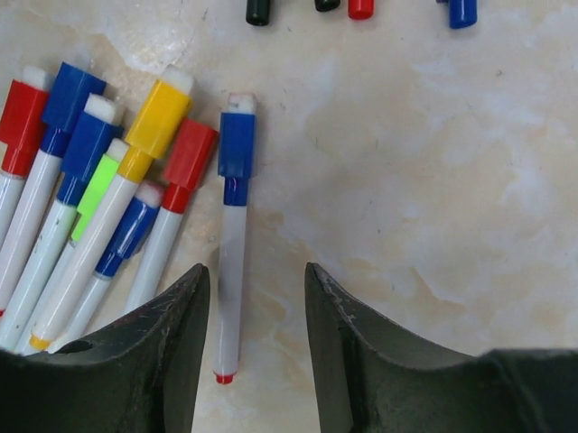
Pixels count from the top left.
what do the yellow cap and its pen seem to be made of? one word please plastic
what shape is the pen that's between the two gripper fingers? long, thin cylinder
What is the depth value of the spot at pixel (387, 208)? 152 millimeters.
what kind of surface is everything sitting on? it's a smooth beige surface with a marbled, stone-like pattern.
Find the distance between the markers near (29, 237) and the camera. 144 millimeters.
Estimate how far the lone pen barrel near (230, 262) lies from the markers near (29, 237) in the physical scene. 78 millimeters.
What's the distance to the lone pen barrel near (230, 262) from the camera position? 151 millimeters.
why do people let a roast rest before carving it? resting helps the meat hold onto its juices so less runs out when it's cut.
